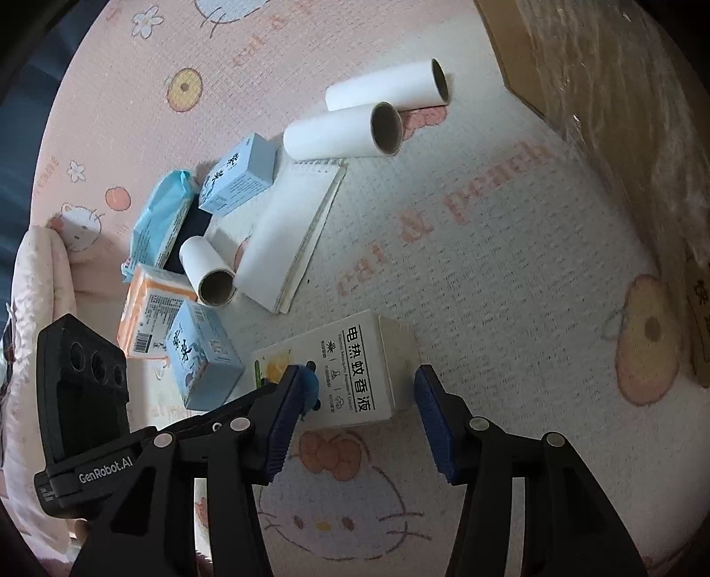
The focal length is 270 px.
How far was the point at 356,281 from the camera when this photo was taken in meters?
0.173

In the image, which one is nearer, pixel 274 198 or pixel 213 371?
pixel 213 371

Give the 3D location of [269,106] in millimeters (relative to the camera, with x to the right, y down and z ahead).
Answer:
(-115, -258, 290)

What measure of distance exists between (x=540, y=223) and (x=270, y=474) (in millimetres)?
163

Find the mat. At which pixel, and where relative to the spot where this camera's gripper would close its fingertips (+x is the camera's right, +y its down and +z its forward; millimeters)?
(510, 275), offset (78, -48, -6)

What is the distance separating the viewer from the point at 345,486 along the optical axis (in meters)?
0.139

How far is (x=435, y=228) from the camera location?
0.152 m

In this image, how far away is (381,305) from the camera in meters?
0.159

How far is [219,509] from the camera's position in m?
0.042

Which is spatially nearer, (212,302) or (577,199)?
(577,199)

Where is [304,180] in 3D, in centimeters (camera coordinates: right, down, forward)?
(-4.5, -10.5, 22.8)

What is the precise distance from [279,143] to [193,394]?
0.283 meters

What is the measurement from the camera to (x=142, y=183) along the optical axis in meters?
0.338

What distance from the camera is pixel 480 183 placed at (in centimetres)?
14.2

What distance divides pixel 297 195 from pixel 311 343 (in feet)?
0.497

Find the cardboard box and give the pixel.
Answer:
[621, 111]

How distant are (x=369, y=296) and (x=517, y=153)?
0.134 meters

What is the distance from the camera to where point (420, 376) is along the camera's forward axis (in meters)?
0.107

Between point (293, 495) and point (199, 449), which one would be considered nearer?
point (199, 449)
